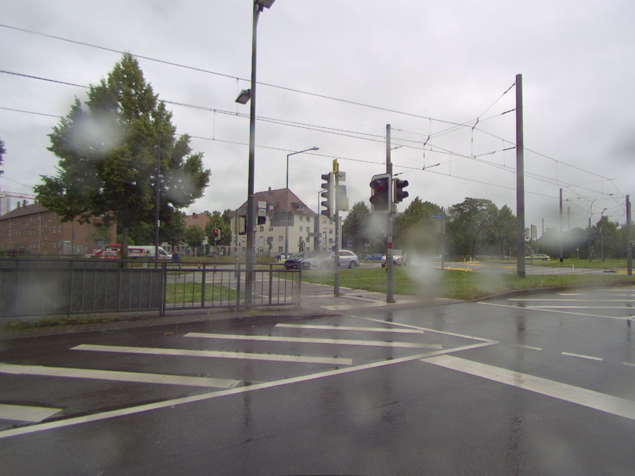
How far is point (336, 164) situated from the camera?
12.4 m

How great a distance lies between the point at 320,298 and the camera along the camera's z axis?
33.4ft

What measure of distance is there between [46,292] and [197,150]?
26.1 m

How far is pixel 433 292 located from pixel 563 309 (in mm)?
3426

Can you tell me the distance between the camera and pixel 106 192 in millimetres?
27171

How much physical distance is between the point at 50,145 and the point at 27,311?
2537 cm

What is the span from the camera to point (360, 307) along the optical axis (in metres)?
8.86

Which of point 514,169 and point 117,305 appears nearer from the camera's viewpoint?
point 117,305

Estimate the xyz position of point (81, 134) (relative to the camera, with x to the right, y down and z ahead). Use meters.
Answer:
(-15.29, -6.46, 25.77)

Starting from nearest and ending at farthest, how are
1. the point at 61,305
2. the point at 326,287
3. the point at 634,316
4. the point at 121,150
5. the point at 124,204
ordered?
the point at 61,305 → the point at 634,316 → the point at 326,287 → the point at 121,150 → the point at 124,204

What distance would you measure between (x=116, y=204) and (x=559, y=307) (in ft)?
87.6

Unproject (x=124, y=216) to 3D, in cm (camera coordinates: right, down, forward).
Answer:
(-1394, -147, 2860)

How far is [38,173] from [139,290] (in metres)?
25.0

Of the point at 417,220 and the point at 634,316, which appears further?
the point at 417,220

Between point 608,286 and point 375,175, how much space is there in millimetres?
9490

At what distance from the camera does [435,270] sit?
22.6 metres

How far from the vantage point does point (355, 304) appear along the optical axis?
932 cm

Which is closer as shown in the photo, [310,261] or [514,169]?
[514,169]

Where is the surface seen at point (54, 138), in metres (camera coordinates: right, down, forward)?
(-17.44, -6.37, 26.32)

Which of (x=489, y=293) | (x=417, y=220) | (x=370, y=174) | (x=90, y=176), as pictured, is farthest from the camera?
(x=417, y=220)

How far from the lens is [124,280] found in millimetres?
6870

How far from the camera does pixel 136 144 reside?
26295mm

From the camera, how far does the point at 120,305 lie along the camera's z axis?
6.83m
